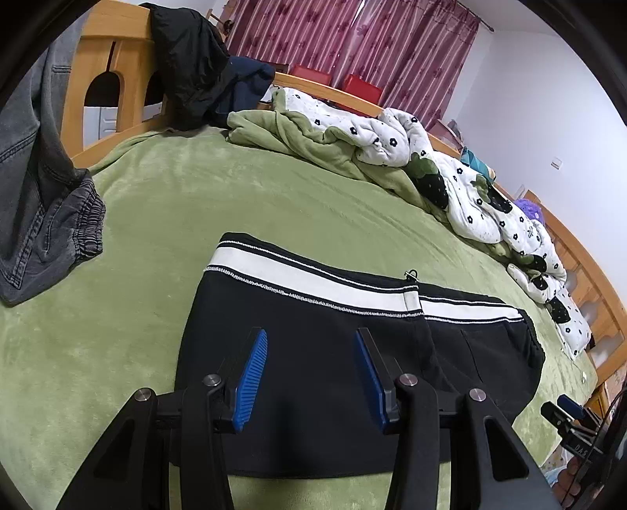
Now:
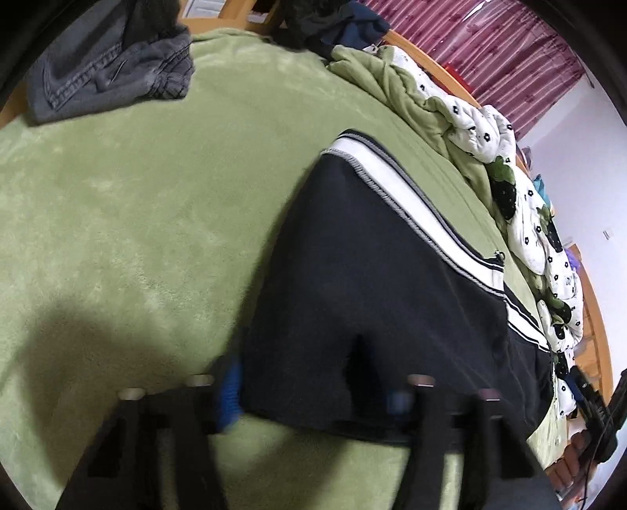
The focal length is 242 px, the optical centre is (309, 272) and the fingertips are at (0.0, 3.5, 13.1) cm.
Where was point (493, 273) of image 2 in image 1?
[405, 296]
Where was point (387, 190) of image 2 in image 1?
[263, 279]
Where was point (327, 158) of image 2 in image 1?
[206, 276]
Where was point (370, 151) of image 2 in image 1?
[243, 250]
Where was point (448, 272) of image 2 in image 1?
[349, 319]
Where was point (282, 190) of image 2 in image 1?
[183, 320]
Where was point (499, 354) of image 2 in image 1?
[430, 372]
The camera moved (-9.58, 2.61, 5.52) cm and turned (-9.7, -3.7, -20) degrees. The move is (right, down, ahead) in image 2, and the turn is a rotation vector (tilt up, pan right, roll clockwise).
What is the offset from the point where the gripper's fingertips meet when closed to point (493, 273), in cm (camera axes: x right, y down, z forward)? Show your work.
Match in image 1: (405, 296)
Lens distortion: too large to triangulate
Estimated depth ≈ 23.6 cm
Right of the camera ≈ 22.8 cm
Down from the camera ≈ 0.1 cm
From the fingertips = (right, down, depth) - fingertips = (22.8, 0.1, 23.6) - (0.0, 3.5, 13.1) = (22.8, -3.4, 10.5) cm
Is that point where the fingertips would close? no
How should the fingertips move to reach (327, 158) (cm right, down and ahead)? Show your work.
Match in image 1: (206, 276)
Lens distortion: too large to triangulate
Estimated depth ≈ 18.0 cm
Right of the camera ≈ 1.5 cm
Down from the camera ≈ -9.2 cm
From the fingertips = (right, down, depth) - fingertips = (1.5, -9.2, 18.0) - (0.0, 3.5, 13.1) = (1.5, -12.7, 4.9) cm
Is that point where the fingertips would close? no
